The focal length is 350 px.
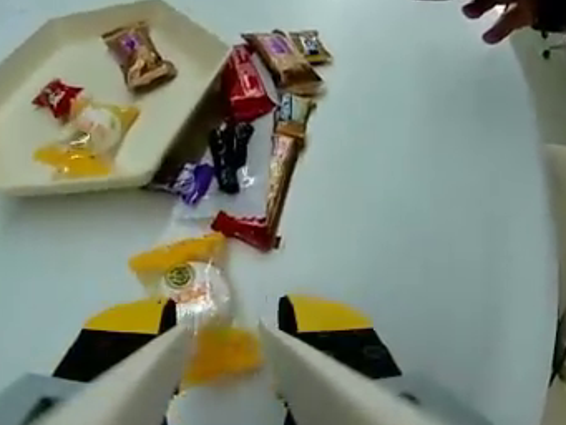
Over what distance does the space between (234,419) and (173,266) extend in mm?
82

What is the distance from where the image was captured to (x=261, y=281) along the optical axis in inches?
7.07

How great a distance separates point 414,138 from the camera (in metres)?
0.23

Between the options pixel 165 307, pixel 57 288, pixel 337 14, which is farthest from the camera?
pixel 337 14

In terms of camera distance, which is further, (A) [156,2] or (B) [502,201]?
(A) [156,2]

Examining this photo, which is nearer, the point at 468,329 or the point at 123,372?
the point at 123,372

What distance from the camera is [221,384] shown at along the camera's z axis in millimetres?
153

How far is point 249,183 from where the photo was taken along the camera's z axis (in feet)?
0.62

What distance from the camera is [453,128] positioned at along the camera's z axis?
23.9 centimetres

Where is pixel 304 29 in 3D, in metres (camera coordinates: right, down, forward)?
(0.024, -0.163, 0.287)

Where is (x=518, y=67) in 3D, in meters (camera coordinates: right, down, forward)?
(0.261, -0.134, 0.291)

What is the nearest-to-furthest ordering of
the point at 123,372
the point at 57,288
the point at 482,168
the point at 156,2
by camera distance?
the point at 123,372 < the point at 57,288 < the point at 482,168 < the point at 156,2

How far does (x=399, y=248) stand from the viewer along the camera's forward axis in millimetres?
193

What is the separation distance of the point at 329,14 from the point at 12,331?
1.203 feet

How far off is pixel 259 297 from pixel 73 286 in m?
0.10

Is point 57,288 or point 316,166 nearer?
point 57,288

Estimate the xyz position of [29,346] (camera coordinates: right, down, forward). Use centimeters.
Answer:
(-13.1, 8.2, 14.5)

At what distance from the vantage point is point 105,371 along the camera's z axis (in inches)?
2.69

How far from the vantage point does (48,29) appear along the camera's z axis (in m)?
0.23

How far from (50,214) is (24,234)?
23 millimetres

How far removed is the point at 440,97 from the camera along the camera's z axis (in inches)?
10.03

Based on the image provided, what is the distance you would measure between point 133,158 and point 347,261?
14.1 centimetres
